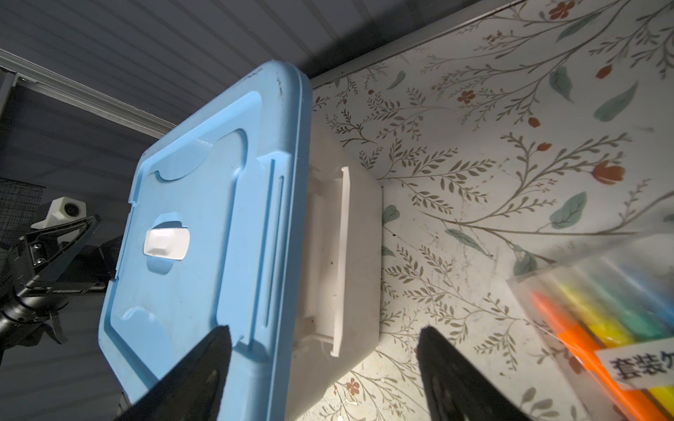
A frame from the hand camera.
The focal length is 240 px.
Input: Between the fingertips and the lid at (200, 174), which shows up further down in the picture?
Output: the fingertips
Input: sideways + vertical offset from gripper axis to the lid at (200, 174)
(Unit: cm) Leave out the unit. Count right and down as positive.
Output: (-10.0, -2.0)
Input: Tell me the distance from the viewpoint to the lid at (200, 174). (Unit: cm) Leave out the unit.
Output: 19.6
